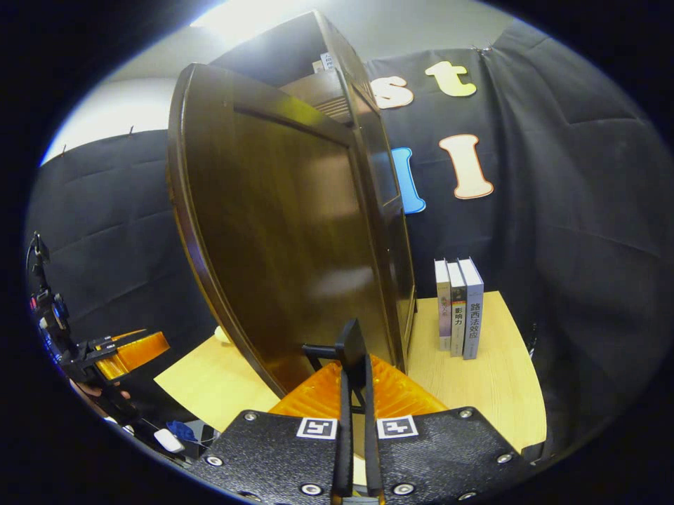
Estimate the distance between the camera and point column 339, row 113. about 0.293 m
Which has more distance from the camera: the light wooden floor at column 489, row 372 or point column 517, row 303? point column 517, row 303
Can you tell how far point column 540, row 300 is from the camera? about 0.601 m
